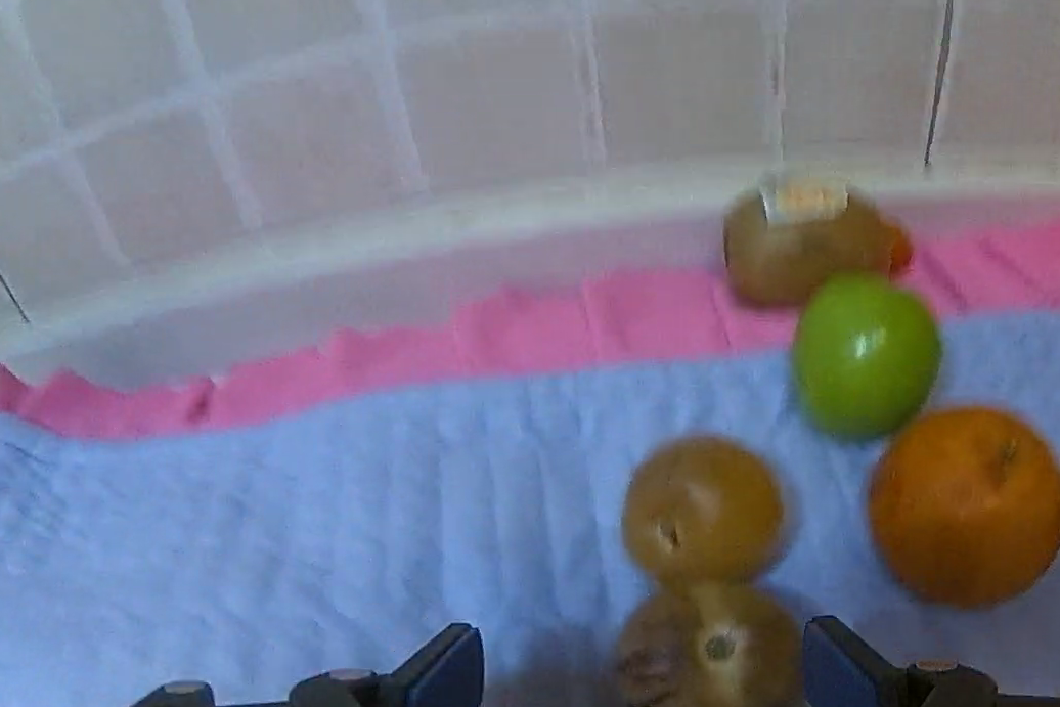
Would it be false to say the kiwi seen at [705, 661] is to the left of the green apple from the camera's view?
no
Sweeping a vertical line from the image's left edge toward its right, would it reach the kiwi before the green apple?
yes
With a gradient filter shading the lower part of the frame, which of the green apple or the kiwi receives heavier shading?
the kiwi
